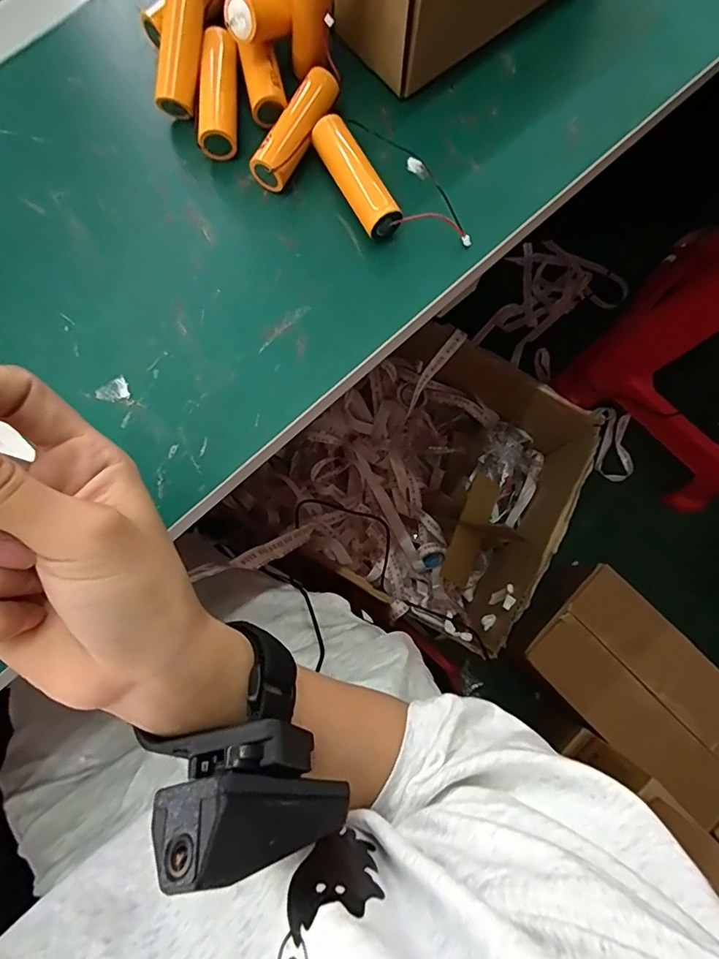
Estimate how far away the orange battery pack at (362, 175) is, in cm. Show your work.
Edge pixels: (320, 119), (391, 233)
Real span ≈ 7.8 cm
Apparent span = √((391 - 320)² + (233 - 119)²) = 134 px
Focal length ≈ 490 px
Distance from the camera = focal length × real span / apparent span = 490 × 7.8 / 134 = 28.5 cm
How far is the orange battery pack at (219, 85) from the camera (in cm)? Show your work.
Edge pixels: (217, 26), (216, 160)
Real span ≈ 8.1 cm
Apparent span = √((217 - 216)² + (160 - 26)²) = 134 px
Distance from the camera = focal length × real span / apparent span = 490 × 8.1 / 134 = 29.6 cm
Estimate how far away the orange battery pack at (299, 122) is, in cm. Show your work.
Edge pixels: (332, 75), (260, 185)
Real span ≈ 7.7 cm
Apparent span = √((332 - 260)² + (185 - 75)²) = 131 px
Distance from the camera = focal length × real span / apparent span = 490 × 7.7 / 131 = 28.8 cm
